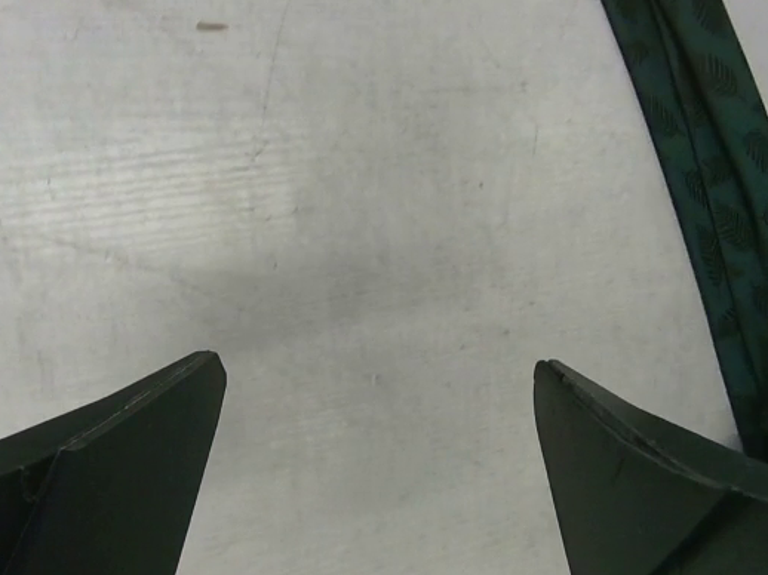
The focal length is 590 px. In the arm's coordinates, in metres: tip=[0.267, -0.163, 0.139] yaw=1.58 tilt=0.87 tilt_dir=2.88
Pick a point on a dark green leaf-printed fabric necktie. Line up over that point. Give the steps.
Dark green leaf-printed fabric necktie: pixel (710, 126)
Going straight down, the gripper lands at: (305, 326)
Error right in the image: about 0.219 m
Error up in the image: about 0.106 m
Image right, in the arm's axes = (cos(yaw), sin(yaw)) = (cos(1.58), sin(1.58)) = (-0.009, 1.000)
Image up, in the arm's axes = (-sin(yaw), cos(yaw)) = (-1.000, -0.009)
Move = error right * image right + error up * image up = 0.219 * (-0.009, 1.000) + 0.106 * (-1.000, -0.009) = (-0.108, 0.218) m
Goal = tip + move = (0.267, -0.163) + (-0.108, 0.218) = (0.159, 0.055) m
Distance to move = sqrt((-0.108)^2 + 0.218^2) = 0.243 m
Lined up already (within 0.02 m)? 0.243 >= 0.02, so no
